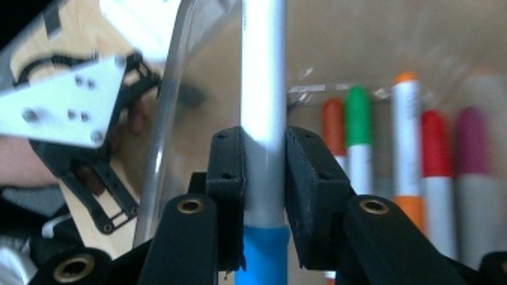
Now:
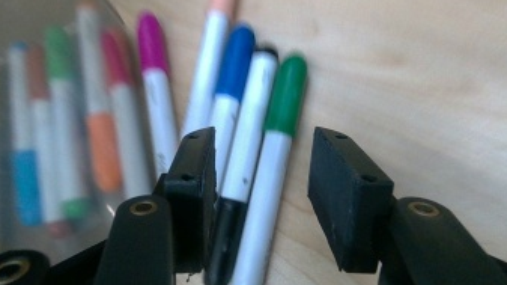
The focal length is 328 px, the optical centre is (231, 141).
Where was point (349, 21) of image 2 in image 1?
out of view
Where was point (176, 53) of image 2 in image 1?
[489, 155]
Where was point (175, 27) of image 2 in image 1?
[491, 127]
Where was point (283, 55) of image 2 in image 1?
out of view
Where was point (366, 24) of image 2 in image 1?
out of view
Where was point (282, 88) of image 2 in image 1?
out of view
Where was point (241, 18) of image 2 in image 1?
out of view
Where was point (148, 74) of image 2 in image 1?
[471, 176]
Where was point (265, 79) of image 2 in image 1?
out of view
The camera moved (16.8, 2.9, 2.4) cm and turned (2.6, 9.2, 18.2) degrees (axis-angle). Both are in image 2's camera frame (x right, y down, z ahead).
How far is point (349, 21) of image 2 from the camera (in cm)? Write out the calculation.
Same point in image 1: out of view, so can't triangulate
Estimated depth ~ 18.8 cm
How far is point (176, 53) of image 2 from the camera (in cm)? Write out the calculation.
Same point in image 1: (489, 155)
Lens distortion: small
Without the rotation = (489, 155) rotated by (-2.6, -9.2, -18.2) degrees = (408, 102)
Parallax in x = 408 - 176 = 232 px
Pixels from centre = 408 - 231 = 177 px
Depth = (focal length * move right - pixels from centre * move ahead) / parallax = (328 * 16.8 - 177 * 2.4) / 232 = (5510.4 - 424.8) / 232 = 5085.6 / 232 = 21.9 cm
